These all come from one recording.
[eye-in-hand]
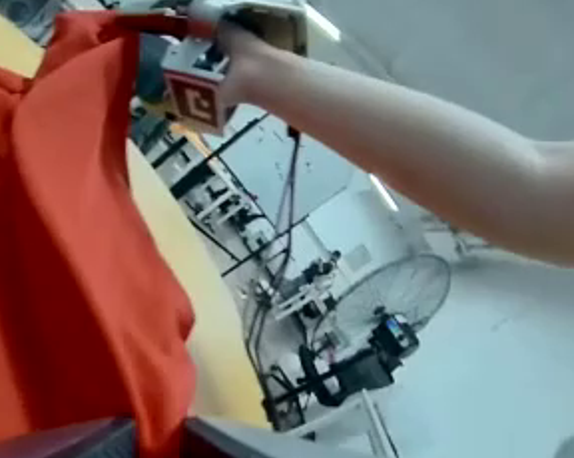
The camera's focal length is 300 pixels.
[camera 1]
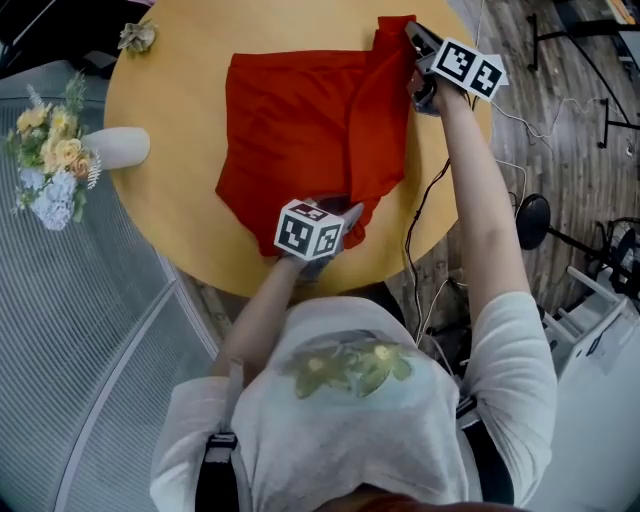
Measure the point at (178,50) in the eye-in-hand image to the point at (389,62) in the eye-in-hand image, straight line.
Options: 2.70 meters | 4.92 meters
4.92 meters
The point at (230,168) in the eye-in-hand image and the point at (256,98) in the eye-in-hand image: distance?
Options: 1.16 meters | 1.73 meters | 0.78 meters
1.73 meters
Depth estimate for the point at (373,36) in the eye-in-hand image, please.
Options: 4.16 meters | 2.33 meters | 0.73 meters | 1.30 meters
4.16 meters
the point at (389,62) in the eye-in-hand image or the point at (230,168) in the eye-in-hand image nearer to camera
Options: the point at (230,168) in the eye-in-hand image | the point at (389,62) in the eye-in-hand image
the point at (230,168) in the eye-in-hand image
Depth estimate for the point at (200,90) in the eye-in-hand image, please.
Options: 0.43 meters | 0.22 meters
0.22 meters
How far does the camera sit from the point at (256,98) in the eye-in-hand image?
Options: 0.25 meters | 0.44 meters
0.25 meters
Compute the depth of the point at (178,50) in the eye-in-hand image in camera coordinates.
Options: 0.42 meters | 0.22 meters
0.22 meters
